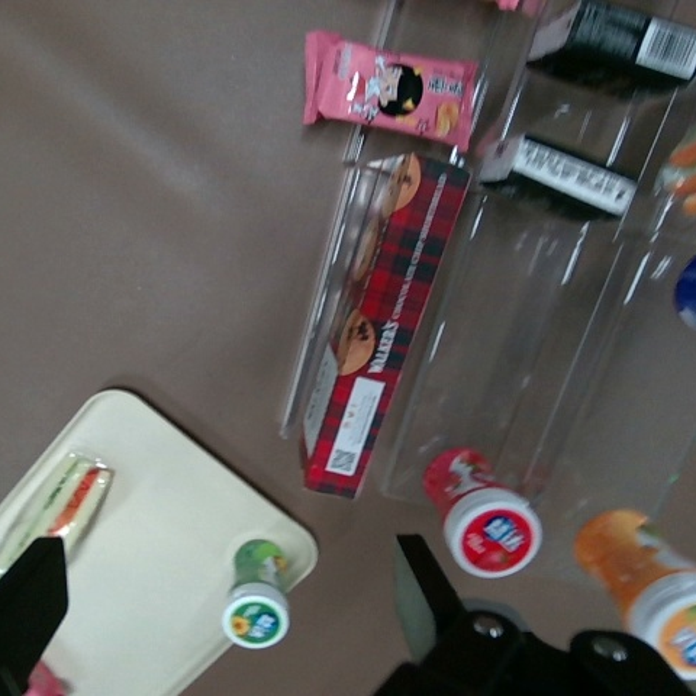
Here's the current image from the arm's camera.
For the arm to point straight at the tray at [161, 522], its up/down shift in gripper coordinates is 6.3 inches down.
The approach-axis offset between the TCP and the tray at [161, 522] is 14.3 inches.
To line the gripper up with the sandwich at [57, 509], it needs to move 7.3 inches to the left.
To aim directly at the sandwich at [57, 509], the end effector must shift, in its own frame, down.
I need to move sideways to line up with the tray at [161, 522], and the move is 3.8 inches to the left.
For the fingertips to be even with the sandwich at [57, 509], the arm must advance 13.1 inches.
